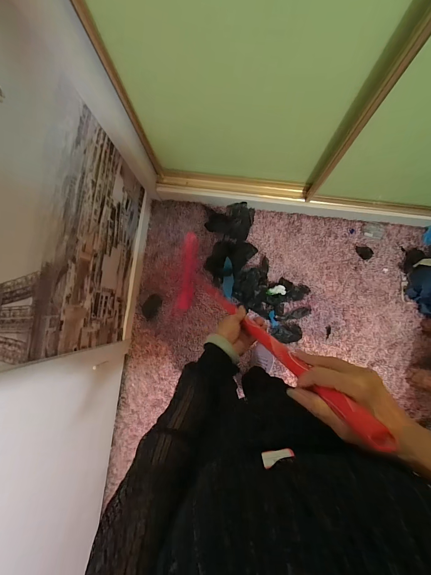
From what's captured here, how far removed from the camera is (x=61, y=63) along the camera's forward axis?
602 millimetres

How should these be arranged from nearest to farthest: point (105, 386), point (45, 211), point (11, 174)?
point (11, 174)
point (45, 211)
point (105, 386)

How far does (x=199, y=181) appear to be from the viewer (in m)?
1.223

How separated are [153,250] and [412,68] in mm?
1343

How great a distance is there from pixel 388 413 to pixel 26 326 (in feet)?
2.259

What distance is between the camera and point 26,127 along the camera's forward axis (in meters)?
0.555

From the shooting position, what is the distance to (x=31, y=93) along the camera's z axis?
0.550 meters

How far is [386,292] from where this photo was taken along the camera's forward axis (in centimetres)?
122.0

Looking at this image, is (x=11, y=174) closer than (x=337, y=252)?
Yes

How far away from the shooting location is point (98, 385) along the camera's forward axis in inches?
39.62

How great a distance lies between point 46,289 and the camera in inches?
26.65

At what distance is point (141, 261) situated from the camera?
1.273 meters

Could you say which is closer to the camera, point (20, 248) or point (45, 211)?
point (20, 248)

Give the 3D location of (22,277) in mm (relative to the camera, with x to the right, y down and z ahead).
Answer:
(-411, -21, 599)

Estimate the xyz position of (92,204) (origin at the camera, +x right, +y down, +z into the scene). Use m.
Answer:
(-0.363, -0.246, 0.828)

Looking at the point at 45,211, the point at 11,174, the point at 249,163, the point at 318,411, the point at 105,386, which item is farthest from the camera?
the point at 249,163

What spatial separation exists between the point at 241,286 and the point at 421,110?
43.37 inches

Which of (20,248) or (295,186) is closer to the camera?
(20,248)

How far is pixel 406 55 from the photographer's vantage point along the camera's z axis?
1.672 feet

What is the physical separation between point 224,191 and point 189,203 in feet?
0.559

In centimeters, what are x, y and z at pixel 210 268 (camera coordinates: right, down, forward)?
(-2.3, -8.3, 125.8)

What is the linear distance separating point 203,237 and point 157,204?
0.267 m

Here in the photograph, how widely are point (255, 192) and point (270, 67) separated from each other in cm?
43.4
